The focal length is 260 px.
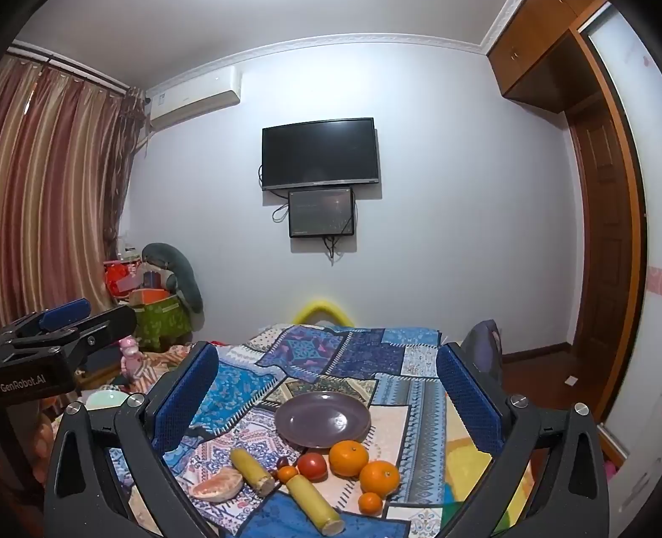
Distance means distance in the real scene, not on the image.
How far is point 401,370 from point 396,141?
1375 millimetres

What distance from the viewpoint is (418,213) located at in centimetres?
151.7

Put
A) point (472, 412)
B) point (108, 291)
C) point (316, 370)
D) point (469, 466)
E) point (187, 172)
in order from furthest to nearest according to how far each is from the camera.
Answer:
point (187, 172) → point (108, 291) → point (316, 370) → point (469, 466) → point (472, 412)

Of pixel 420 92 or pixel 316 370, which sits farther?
pixel 420 92

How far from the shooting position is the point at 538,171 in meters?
1.359

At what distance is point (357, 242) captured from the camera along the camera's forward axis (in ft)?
5.192

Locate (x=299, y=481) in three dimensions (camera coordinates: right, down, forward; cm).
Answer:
(-4.5, 30.9, 28.5)

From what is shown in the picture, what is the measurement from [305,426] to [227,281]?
143.6cm

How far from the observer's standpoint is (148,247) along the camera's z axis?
5.307 ft

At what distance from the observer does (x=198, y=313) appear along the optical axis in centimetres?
169.2

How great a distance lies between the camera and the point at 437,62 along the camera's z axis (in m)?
1.352

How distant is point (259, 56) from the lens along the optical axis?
1.485 metres

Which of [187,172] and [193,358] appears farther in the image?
[187,172]

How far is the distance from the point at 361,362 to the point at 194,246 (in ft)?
4.973

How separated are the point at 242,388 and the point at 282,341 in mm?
254

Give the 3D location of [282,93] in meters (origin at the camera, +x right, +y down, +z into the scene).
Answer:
(-0.336, -1.238, 1.515)

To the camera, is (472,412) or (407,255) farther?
(407,255)

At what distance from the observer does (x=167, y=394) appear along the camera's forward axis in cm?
7.0

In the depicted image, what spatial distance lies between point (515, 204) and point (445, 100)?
85.0 cm

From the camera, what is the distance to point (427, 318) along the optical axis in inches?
62.34

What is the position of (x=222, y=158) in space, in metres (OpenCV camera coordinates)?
(-0.762, -0.782, 1.615)

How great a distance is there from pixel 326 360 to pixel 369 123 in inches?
54.13

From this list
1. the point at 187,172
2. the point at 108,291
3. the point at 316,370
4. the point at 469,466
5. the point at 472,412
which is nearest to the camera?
the point at 472,412
